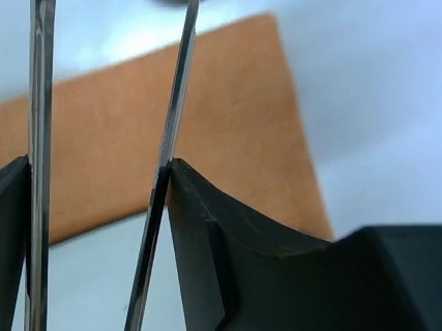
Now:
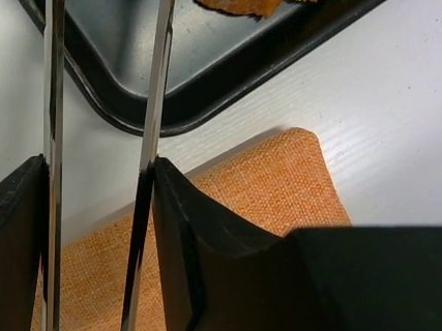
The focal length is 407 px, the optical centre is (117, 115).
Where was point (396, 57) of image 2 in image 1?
out of view
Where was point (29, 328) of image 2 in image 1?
on the gripper
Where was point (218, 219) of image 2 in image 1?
on the gripper
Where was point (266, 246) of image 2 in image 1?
on the gripper
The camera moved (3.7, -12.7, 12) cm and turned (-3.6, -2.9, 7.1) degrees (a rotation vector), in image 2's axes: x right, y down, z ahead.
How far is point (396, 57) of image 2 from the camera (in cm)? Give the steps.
Match in image 1: out of view, so can't triangulate
Depth by eye ≈ 21.3 cm
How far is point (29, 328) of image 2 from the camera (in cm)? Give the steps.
Match in image 1: it moves with the camera, so can't triangulate
Depth by eye ≈ 9.5 cm
